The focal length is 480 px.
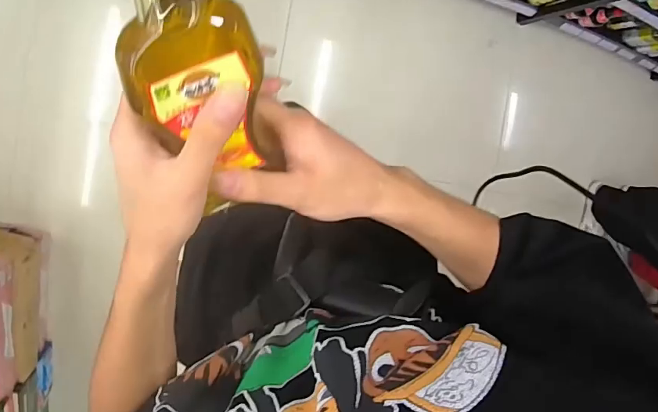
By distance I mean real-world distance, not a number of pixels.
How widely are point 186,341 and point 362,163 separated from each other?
30.0cm

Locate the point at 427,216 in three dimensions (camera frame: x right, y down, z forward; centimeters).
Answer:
(7.7, 0.9, 37.1)

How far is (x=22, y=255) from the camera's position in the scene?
1.052 metres

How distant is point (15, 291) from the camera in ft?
3.367

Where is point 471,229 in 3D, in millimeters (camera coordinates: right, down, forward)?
(119, 22, 388)

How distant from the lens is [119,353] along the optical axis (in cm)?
33.9

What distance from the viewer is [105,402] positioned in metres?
0.358

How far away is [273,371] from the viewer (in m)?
0.356

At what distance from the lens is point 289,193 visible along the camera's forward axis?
326mm

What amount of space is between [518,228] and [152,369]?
33.3cm

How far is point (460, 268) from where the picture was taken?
1.314 feet

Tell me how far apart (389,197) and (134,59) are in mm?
209

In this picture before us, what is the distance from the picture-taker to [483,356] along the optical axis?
0.281 metres

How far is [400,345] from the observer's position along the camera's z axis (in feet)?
1.136

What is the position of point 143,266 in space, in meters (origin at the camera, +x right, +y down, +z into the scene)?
(-0.122, 0.043, 0.303)
